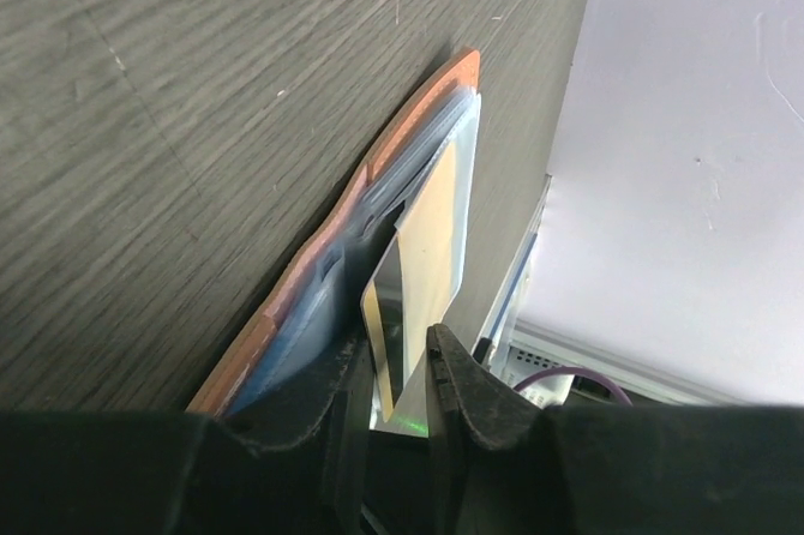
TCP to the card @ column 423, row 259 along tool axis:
0.6 inches
